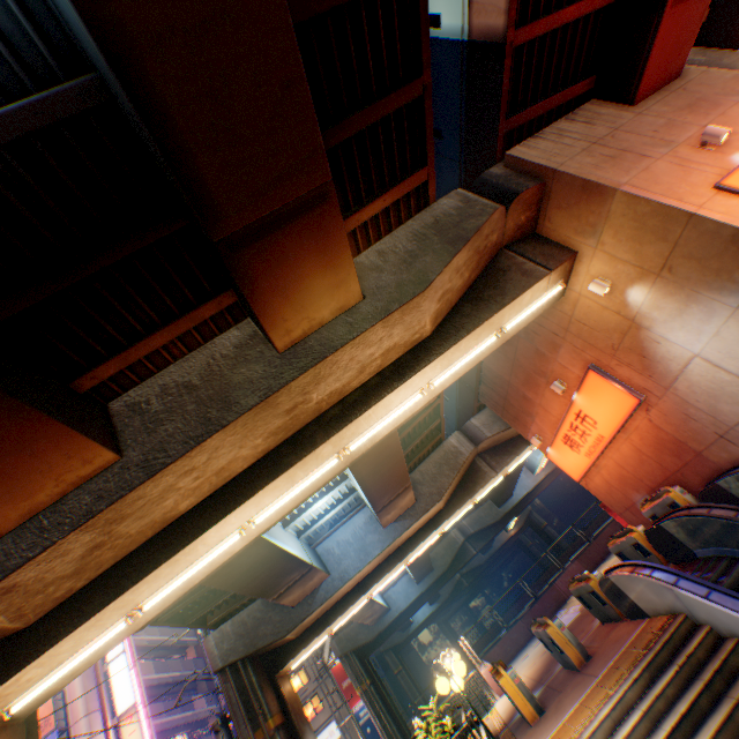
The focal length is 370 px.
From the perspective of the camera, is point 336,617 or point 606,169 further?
point 336,617

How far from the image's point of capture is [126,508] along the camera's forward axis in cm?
623

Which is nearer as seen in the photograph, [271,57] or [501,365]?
[271,57]

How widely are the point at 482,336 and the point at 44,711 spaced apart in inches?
1376

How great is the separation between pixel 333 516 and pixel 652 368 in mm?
14360

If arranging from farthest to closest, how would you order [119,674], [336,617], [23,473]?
[119,674]
[336,617]
[23,473]

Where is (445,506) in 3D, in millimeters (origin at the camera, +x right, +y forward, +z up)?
(4059, 19828, -7343)

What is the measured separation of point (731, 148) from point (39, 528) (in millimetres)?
15202

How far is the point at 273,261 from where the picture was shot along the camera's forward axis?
20.0ft

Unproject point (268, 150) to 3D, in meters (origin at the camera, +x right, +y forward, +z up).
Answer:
(-1.38, 5.06, 3.00)

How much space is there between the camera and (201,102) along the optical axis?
432 cm

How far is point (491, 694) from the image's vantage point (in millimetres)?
15328

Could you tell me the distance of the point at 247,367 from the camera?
723 cm

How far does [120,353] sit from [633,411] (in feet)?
43.1

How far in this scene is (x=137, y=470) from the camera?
6.29m

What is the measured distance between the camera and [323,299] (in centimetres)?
725

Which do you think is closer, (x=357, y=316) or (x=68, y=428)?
(x=68, y=428)

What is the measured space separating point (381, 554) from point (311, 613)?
159 inches

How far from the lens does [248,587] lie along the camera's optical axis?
13086 mm

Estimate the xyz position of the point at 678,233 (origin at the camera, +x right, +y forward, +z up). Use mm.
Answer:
(6198, 7414, 2722)

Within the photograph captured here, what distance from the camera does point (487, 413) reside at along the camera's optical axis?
826 inches

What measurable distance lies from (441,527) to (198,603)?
11.9 metres

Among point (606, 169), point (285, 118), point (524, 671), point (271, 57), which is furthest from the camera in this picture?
point (524, 671)
